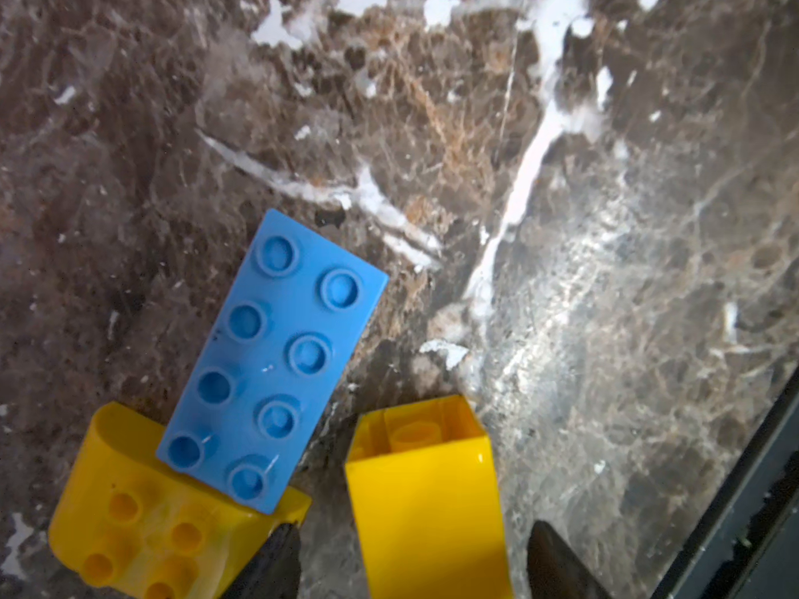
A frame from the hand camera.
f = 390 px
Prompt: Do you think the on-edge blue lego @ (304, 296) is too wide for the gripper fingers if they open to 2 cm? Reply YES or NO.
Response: YES.

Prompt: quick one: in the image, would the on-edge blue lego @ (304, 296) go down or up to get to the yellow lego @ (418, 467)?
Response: Down.

